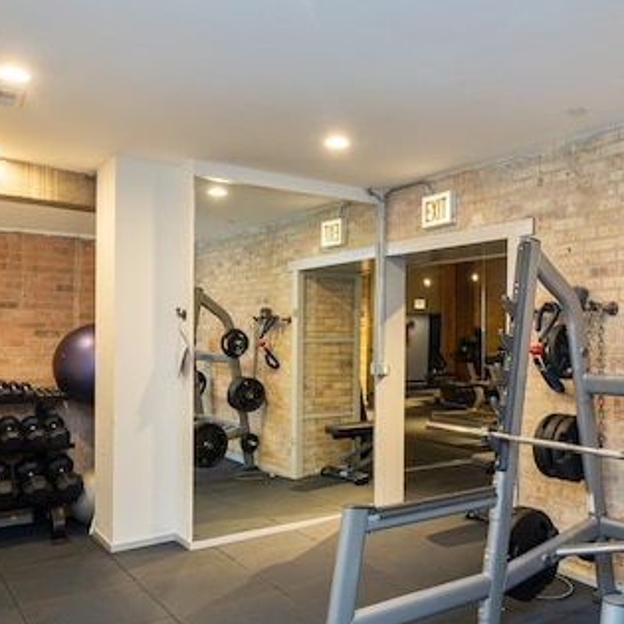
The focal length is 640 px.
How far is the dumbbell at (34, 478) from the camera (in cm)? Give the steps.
Opposite edges: (33, 458), (33, 504)
Actual size ≈ 30.5 cm
Size in the image = 504 − 458 = 46 px
Distance from the camera = focal length × actual size ÷ size in the image = 640 × 30.5 ÷ 46 = 424.3 cm
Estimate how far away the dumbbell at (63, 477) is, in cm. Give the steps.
Opposite edges: (57, 455), (73, 500)
Actual size ≈ 33.3 cm
Size in the image = √((73 − 57)² + (500 − 455)²) = 48 px
Distance from the camera = focal length × actual size ÷ size in the image = 640 × 33.3 ÷ 48 = 444.0 cm
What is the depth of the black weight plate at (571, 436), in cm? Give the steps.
Opposite edges: (565, 415), (572, 482)
Actual size ≈ 34.5 cm
Size in the image = √((572 − 565)² + (482 − 415)²) = 67 px
Distance from the camera = focal length × actual size ÷ size in the image = 640 × 34.5 ÷ 67 = 329.6 cm
